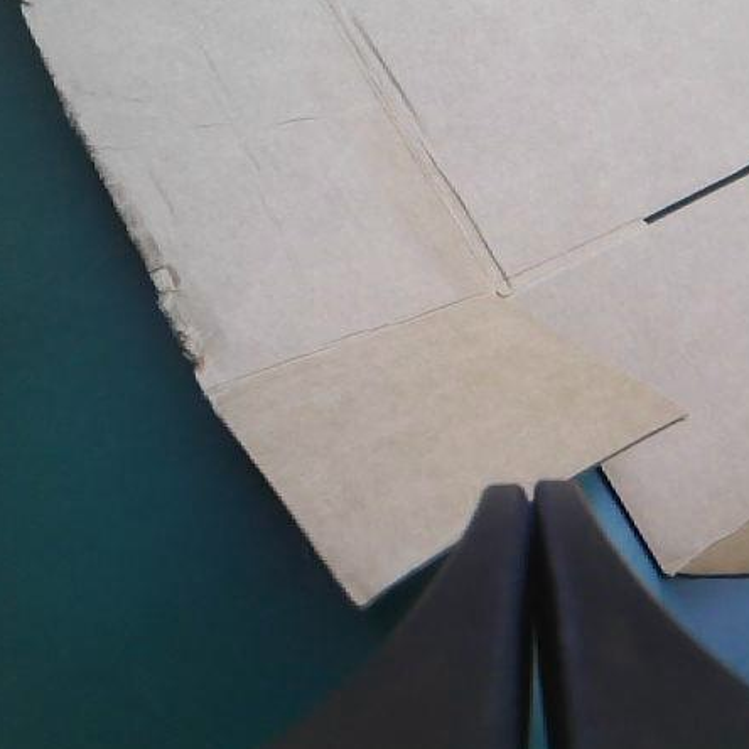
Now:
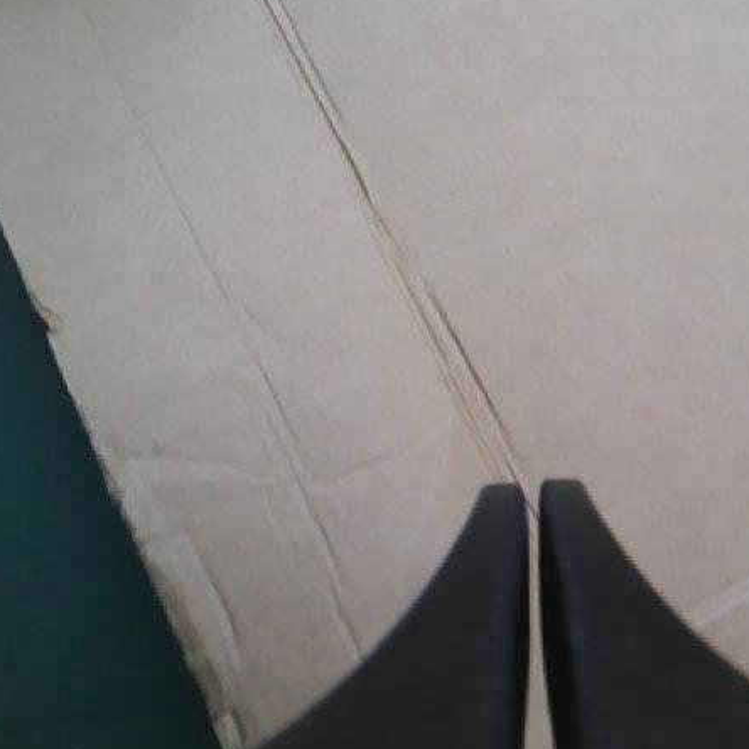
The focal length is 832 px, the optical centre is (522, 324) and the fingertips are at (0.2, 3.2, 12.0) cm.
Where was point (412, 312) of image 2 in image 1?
[337, 30]
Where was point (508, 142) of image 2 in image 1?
out of view
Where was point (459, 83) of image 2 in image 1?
out of view
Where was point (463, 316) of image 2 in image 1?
[383, 38]
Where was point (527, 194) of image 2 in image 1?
out of view
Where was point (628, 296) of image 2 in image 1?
[527, 23]
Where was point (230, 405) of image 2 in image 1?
[174, 70]
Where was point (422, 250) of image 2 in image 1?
out of view
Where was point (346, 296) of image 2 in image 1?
[280, 13]
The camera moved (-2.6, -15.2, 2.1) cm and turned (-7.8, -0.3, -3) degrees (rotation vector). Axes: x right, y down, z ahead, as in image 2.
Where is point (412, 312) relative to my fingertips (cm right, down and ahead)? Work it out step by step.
Same point in image 1: (337, 30)
Lens distortion: small
Without the rotation = (337, 30) rotated by (7.8, 0.3, 3) degrees = (350, -114)
Parallax in y = -114 − 312 = -426 px
Pixels from centre = -114 − 324 = -438 px
Depth = (focal length × move down − pixels from centre × move ahead) / parallax = (832 × (-15.2) − (-438) × 2.1) / (-426) = (-12646.4 − (-919.8)) / (-426) = -11726.6 / (-426) = 27.5 cm
Right of the camera = (x − centre x) × depth / focal length = (412 − 522) × 27.5 / 832 = -3.6 cm
Down from the camera = (y − centre y) × depth / focal length = (312 − 324) × 27.5 / 832 = -0.4 cm
From the fingertips = (right, down, depth) − fingertips = (-3.6, -0.4, 27.5) − (0.2, 3.2, 12.0) = (-3.8, -3.6, 15.5) cm
If I closed now, would that point be between the fingertips? no
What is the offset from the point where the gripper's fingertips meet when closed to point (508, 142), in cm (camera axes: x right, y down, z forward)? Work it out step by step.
Same point in image 1: out of view, so can't triangulate
Depth by eye ≈ 28.6 cm
Right of the camera = (x − centre x) × depth / focal length = (508 − 522) × 28.6 / 832 = -0.5 cm
Down from the camera = (y − centre y) × depth / focal length = (142 − 324) × 28.6 / 832 = -6.3 cm
From the fingertips = (right, down, depth) − fingertips = (-0.5, -6.3, 28.6) − (0.2, 3.2, 12.0) = (-0.7, -9.5, 16.6) cm
If I closed now, would that point be between the fingertips? no
